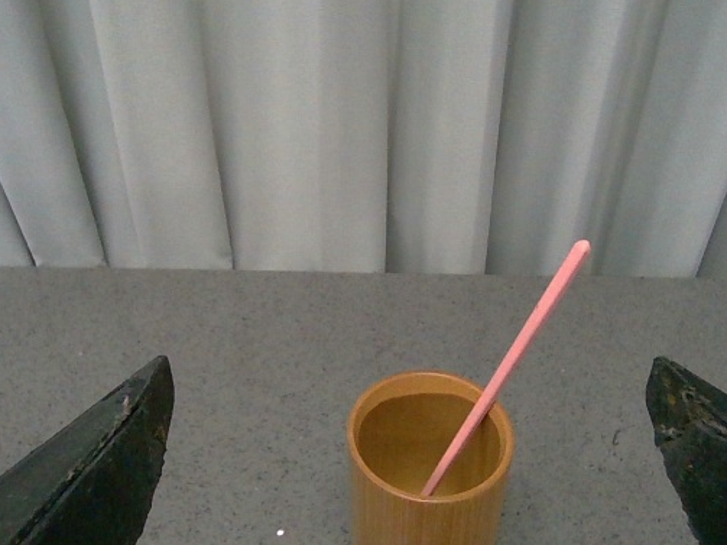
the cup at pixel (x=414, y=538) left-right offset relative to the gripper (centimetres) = 2 to the right
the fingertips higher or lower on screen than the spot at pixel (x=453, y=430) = higher
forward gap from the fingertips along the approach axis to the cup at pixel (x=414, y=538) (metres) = 0.09
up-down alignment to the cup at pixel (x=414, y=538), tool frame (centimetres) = 19 down
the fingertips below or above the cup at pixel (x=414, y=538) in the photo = above
